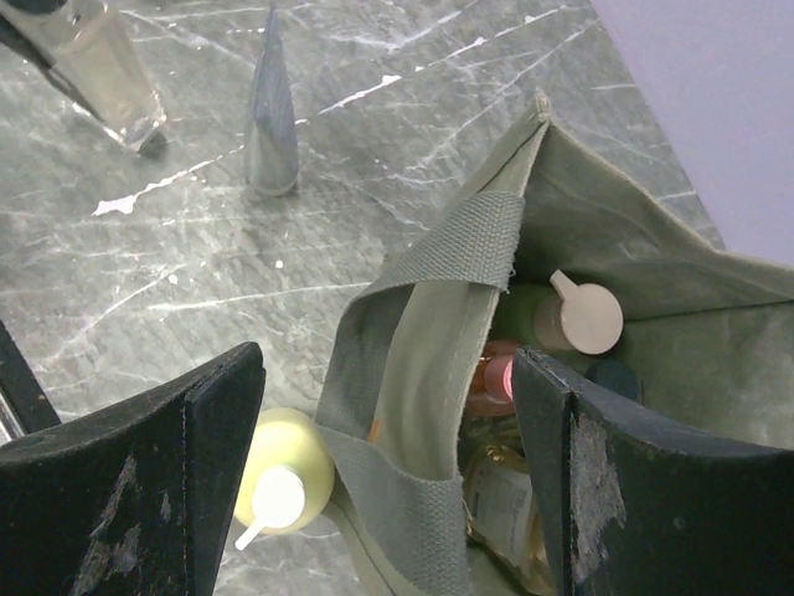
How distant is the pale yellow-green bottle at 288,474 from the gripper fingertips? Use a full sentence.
The pale yellow-green bottle at 288,474 sits 187 millimetres from the gripper's fingertips.
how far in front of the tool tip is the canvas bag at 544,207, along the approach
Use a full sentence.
The forward distance from the fingertips along the tool axis to the canvas bag is 114 millimetres.
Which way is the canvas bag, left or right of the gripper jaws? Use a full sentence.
From the hand's current position, the canvas bag is to the right.
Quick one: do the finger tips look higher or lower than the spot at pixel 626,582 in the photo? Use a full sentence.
In the photo, the finger tips appear higher than the spot at pixel 626,582.
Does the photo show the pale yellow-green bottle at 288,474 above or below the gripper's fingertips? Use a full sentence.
In the photo, the pale yellow-green bottle at 288,474 is below the gripper's fingertips.
